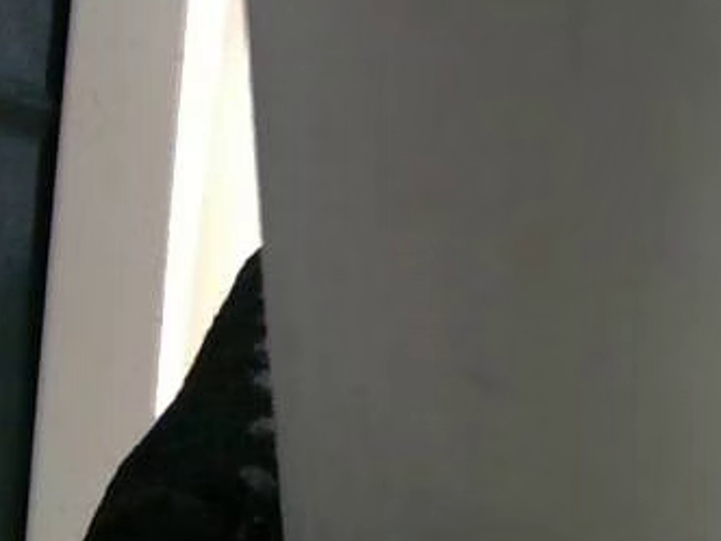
I need to know which of point (520, 135) and point (20, 220) is farther from the camera. -> Point (20, 220).
So which is further, point (476, 22) or point (172, 416)? -> Point (172, 416).
which one closer to camera, point (24, 70) or point (604, 466)? -> Point (604, 466).
Point (537, 244) is how far from the camera, in cm? -> Roughly 5.0 cm.
